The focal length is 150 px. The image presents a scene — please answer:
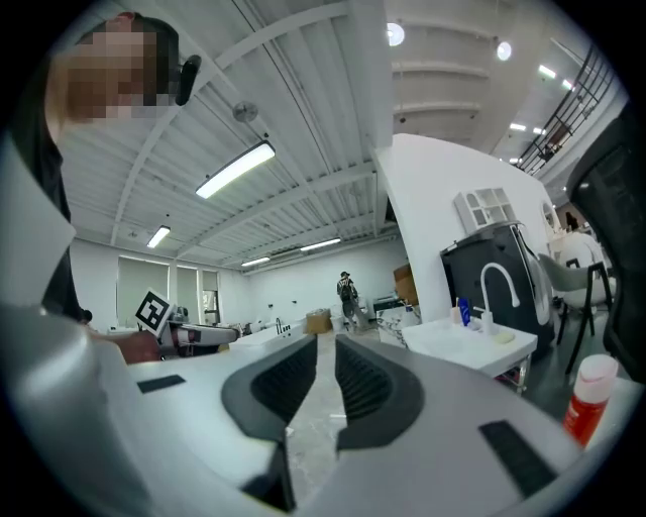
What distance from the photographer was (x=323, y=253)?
497.4 cm

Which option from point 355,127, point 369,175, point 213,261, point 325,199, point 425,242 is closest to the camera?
point 425,242

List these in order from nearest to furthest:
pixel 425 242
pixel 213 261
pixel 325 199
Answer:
pixel 425 242 < pixel 325 199 < pixel 213 261

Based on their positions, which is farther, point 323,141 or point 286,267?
point 286,267

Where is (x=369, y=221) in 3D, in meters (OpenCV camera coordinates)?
(1.143, -0.962, 3.733)

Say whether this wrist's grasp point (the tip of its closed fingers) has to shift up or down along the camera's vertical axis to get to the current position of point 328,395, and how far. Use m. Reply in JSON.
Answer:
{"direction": "down", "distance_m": 1.461}

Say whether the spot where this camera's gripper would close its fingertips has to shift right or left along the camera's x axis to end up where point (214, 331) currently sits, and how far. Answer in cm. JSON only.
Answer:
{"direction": "left", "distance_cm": 18.2}

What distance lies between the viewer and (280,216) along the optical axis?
3129 mm

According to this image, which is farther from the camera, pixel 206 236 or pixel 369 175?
pixel 206 236

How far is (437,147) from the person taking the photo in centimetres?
211.6

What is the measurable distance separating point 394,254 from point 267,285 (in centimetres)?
452.3

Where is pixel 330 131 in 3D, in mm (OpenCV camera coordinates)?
(64, -1513, 1491)

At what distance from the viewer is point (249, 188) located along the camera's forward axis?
2.142 metres

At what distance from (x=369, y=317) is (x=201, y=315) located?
540.7cm

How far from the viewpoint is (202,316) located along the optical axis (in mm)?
3954

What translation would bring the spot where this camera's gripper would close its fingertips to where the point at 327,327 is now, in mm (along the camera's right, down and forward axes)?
(76, 1965, 4140)

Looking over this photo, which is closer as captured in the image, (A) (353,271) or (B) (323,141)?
(B) (323,141)

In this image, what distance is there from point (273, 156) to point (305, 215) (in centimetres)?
194.1

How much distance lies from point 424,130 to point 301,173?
5254mm

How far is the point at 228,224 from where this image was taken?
107.25 inches

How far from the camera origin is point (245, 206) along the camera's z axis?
100.02 inches

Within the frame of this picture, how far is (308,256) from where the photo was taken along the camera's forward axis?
5.052 m

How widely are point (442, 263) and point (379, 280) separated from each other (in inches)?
138.52

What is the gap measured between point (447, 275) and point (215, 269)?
6244 millimetres

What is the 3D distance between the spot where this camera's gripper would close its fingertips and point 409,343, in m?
0.911

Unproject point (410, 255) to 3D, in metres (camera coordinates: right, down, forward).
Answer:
(0.833, -0.032, 1.373)

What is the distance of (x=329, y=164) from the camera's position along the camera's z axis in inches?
78.92
